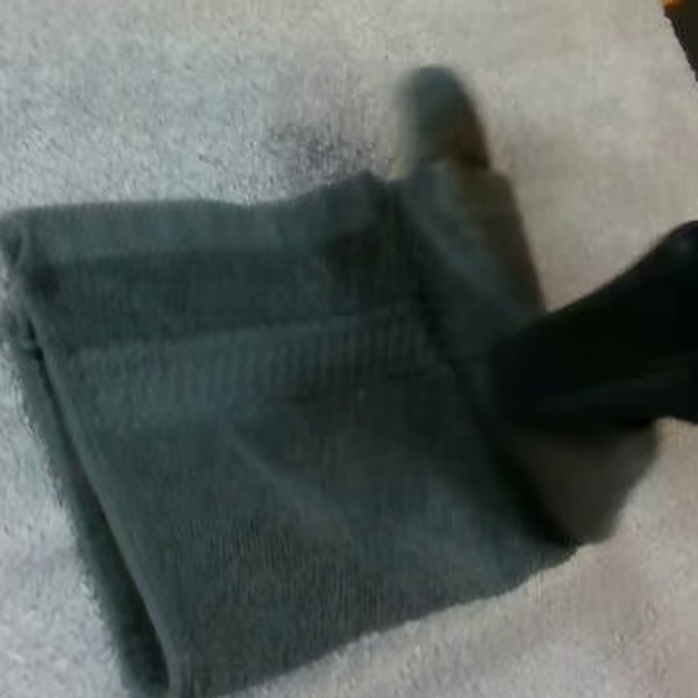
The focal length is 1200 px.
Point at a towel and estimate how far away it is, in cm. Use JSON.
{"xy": [292, 482], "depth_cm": 32.3}
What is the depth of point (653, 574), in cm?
42.3
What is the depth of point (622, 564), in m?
0.41
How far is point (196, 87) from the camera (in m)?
0.35
